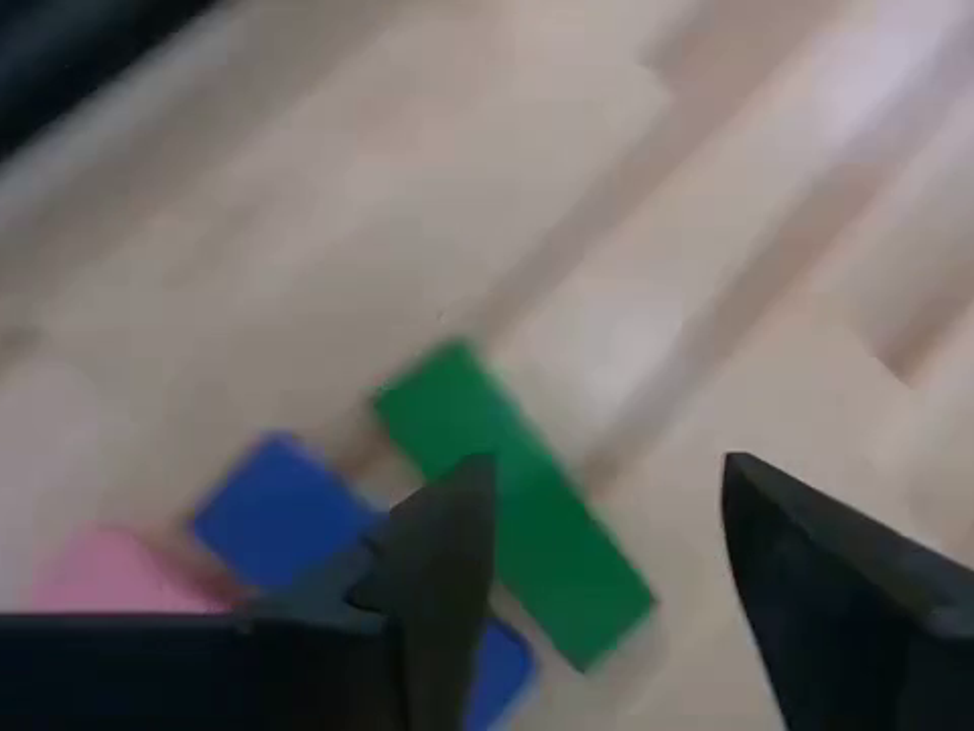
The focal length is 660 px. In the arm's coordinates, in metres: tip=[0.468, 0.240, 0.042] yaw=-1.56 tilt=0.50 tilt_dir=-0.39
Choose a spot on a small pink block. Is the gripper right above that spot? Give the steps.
Small pink block: pixel (108, 575)
Going straight down, the gripper lands at: (572, 476)
Gap right in the picture ≈ -0.088 m
Gap up in the picture ≈ -0.017 m
Picture right, in the arm's axes = (cos(yaw), sin(yaw)) = (cos(-1.56), sin(-1.56)) = (0.011, -1.000)
Picture up, in the arm's axes = (-sin(yaw), cos(yaw)) = (1.000, 0.011)
Move = gap right × picture right + gap up × picture up = -0.088 × (0.011, -1.000) + (-0.017) × (1.000, 0.011) = (-0.018, 0.088) m
Goal = tip + move = (0.468, 0.240) + (-0.018, 0.088) = (0.450, 0.328) m
Length of the move = √((-0.018)² + 0.088²) = 0.090 m
Lined up (within 0.02 m)? 0.090 ≥ 0.02, so no
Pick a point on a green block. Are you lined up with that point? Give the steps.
Green block: pixel (451, 417)
Going straight down, the gripper lands at: (572, 476)
Gap right in the picture ≈ -0.026 m
Gap up in the picture ≈ 0.012 m
Picture right, in the arm's axes = (cos(yaw), sin(yaw)) = (cos(-1.56), sin(-1.56)) = (0.011, -1.000)
Picture up, in the arm's axes = (-sin(yaw), cos(yaw)) = (1.000, 0.011)
Move = gap right × picture right + gap up × picture up = -0.026 × (0.011, -1.000) + 0.012 × (1.000, 0.011) = (0.012, 0.026) m
Goal = tip + move = (0.468, 0.240) + (0.012, 0.026) = (0.480, 0.266) m
Length of the move = √(0.012² + 0.026²) = 0.029 m
Lined up (within 0.02 m)? 0.029 ≥ 0.02, so no
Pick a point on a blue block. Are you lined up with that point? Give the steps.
Blue block: pixel (283, 516)
Going straight down, the gripper lands at: (572, 476)
Gap right in the picture ≈ -0.058 m
Gap up in the picture ≈ -0.007 m
Picture right, in the arm's axes = (cos(yaw), sin(yaw)) = (cos(-1.56), sin(-1.56)) = (0.011, -1.000)
Picture up, in the arm's axes = (-sin(yaw), cos(yaw)) = (1.000, 0.011)
Move = gap right × picture right + gap up × picture up = -0.058 × (0.011, -1.000) + (-0.007) × (1.000, 0.011) = (-0.008, 0.058) m
Goal = tip + move = (0.468, 0.240) + (-0.008, 0.058) = (0.460, 0.298) m
Length of the move = √((-0.008)² + 0.058²) = 0.059 m
Lined up (within 0.02 m)? 0.059 ≥ 0.02, so no
